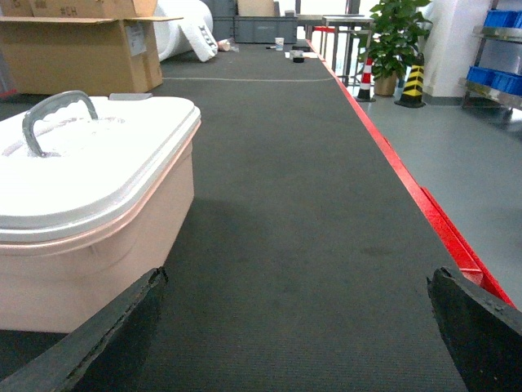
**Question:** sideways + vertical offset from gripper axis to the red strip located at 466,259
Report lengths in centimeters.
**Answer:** 25.8 centimeters to the right, 21.4 centimeters down

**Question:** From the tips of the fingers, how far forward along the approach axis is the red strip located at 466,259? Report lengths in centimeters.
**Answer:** 26.8 centimeters

